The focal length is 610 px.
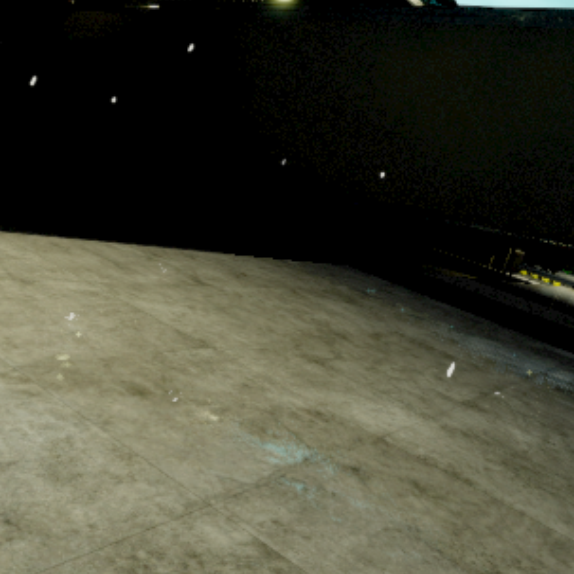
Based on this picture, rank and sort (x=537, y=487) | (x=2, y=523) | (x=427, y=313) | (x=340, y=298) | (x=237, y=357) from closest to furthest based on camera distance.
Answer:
(x=2, y=523) < (x=537, y=487) < (x=237, y=357) < (x=340, y=298) < (x=427, y=313)

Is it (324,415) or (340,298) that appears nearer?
(324,415)

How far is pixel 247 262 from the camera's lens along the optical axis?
23.7 ft

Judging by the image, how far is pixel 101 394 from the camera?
2708mm

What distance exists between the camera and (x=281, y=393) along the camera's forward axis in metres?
3.31

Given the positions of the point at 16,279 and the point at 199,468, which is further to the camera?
the point at 16,279

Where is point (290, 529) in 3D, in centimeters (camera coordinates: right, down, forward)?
(1, 85, 201)

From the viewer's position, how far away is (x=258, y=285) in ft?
20.0

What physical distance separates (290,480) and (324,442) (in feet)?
1.57

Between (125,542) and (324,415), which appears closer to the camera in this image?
(125,542)

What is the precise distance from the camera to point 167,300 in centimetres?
459

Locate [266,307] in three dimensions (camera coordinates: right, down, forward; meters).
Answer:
(-0.16, 0.21, 5.23)

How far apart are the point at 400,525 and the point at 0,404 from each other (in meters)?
1.61

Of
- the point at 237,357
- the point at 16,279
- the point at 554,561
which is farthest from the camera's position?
the point at 16,279

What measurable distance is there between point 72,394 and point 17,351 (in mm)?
489

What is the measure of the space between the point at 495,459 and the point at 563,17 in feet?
22.0

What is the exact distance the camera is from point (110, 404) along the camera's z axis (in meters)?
2.64

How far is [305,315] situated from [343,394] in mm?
1857

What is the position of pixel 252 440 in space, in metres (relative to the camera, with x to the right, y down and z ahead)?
(-0.15, 0.69, 2.64)

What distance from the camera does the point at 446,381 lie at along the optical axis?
447 cm

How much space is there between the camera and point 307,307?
5695mm

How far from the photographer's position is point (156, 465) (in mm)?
2227

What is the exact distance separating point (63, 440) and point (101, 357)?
0.93m
